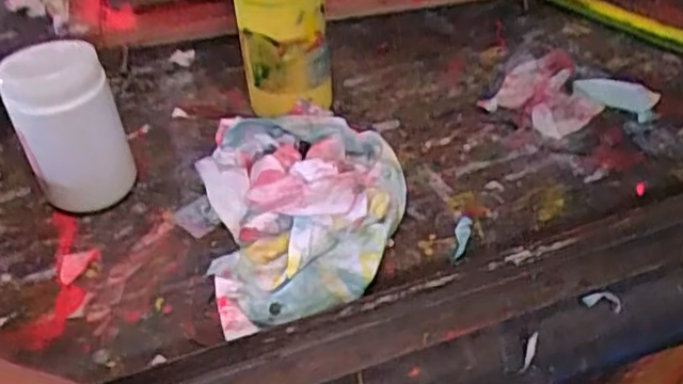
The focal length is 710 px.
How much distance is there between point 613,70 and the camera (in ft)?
2.965

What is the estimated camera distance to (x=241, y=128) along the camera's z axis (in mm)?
755

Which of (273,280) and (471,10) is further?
(471,10)

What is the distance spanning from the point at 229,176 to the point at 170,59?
1.098ft

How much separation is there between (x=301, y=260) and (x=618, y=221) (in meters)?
0.289

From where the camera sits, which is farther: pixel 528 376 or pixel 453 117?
pixel 453 117

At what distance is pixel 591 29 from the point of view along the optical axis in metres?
0.975

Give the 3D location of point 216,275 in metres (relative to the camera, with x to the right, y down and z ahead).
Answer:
(-0.116, 0.077, 0.651)

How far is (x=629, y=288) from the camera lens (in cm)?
76.5

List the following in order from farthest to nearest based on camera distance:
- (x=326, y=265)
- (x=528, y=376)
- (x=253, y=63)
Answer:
(x=253, y=63), (x=528, y=376), (x=326, y=265)

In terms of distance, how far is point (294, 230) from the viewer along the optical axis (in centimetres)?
64.9

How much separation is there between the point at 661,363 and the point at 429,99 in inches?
23.32

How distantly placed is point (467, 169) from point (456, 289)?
187mm

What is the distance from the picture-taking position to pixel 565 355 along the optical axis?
74.7cm

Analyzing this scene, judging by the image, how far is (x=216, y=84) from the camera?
0.919 metres

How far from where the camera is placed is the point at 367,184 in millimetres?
683

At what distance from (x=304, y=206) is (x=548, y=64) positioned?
1.267 ft

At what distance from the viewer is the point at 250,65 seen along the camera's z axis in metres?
0.795

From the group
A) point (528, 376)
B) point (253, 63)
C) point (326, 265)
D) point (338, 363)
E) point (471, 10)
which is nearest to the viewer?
point (338, 363)

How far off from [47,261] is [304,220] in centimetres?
25.6

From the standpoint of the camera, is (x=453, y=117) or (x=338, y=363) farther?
(x=453, y=117)

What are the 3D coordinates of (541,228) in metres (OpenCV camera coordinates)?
(0.199, 0.037, 0.701)

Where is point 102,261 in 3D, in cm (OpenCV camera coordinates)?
(-22.6, 6.6, 67.0)
